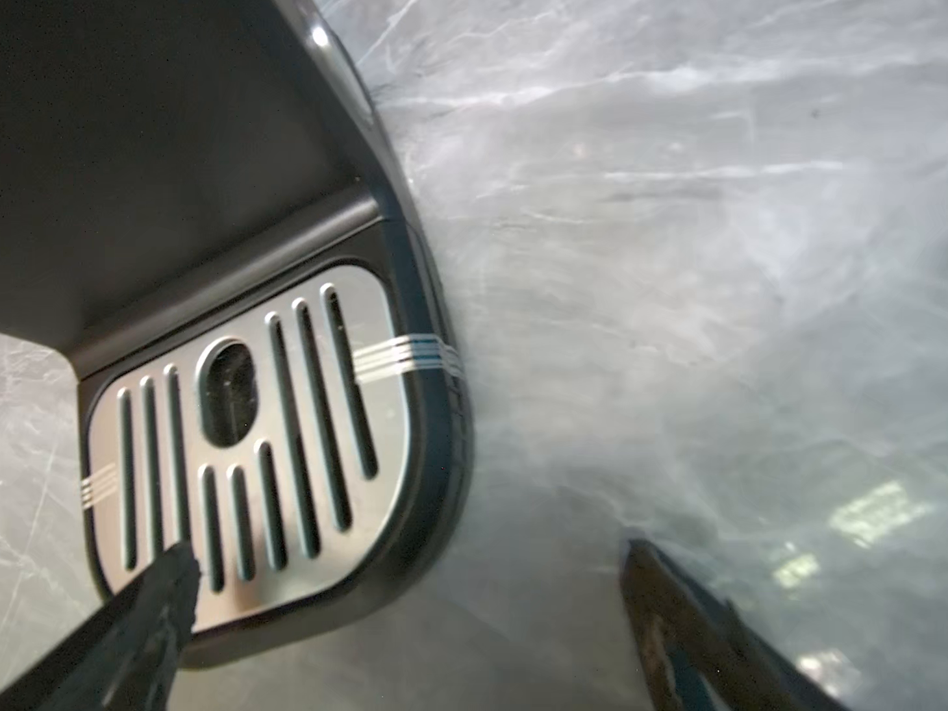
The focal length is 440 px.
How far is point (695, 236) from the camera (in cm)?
11.2
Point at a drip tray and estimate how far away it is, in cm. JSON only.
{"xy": [251, 439], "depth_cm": 11.2}
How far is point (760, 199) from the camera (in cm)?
10.9
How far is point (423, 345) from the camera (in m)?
0.105
